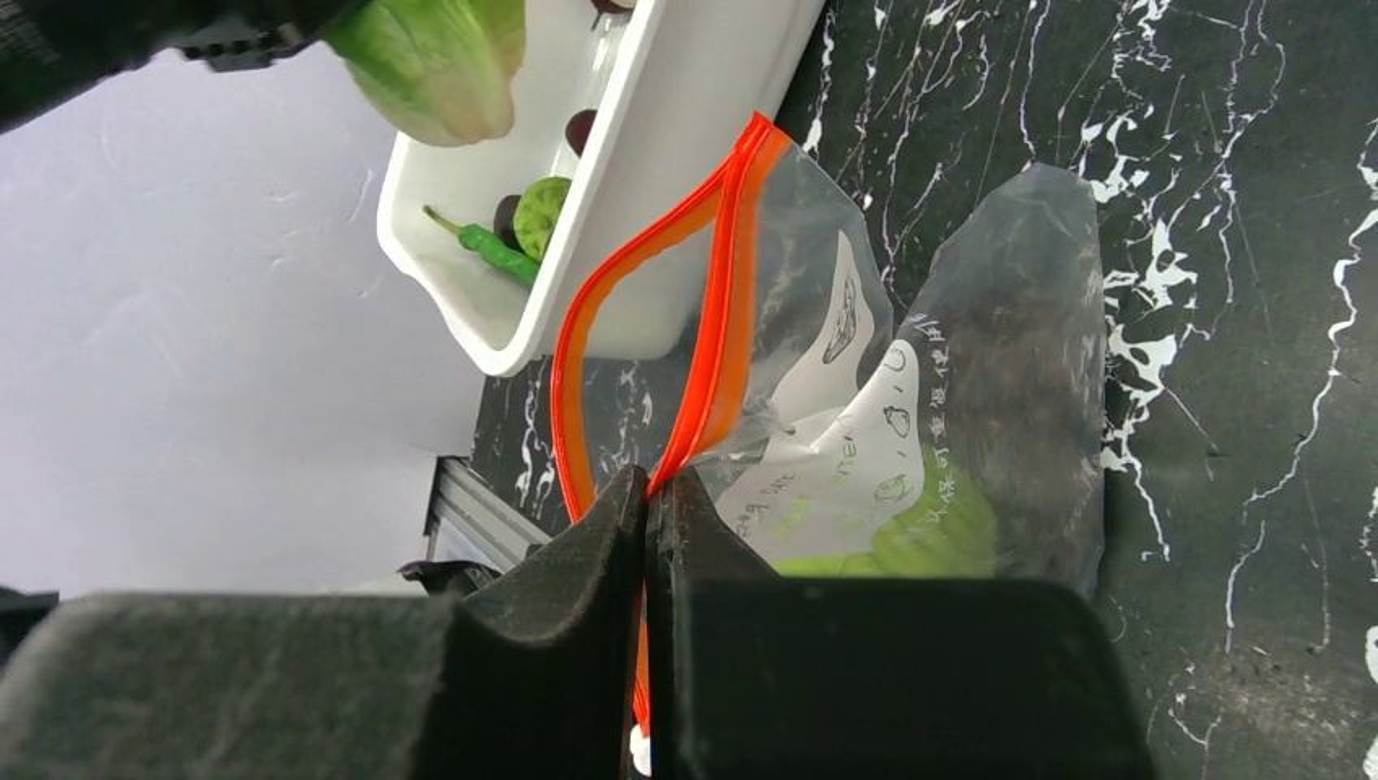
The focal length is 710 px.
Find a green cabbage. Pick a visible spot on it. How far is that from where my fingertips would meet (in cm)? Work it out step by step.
Where the fingertips would meet: at (650, 478), depth ≈ 14.9 cm
Green cabbage: at (433, 52), depth ≈ 41.3 cm
Ahead = object depth - fingertip depth = 41.3 - 14.9 = 26.4 cm
Right of the fingertips ≈ -14.3 cm
Down from the fingertips ≈ -22.1 cm
Total distance = √(ahead² + right² + down²) = √(26.4² + (-14.3)² + (-22.1)²) = 37.3 cm
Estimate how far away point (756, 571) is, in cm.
8.7
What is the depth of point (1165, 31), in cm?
31.5
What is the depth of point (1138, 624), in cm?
30.1
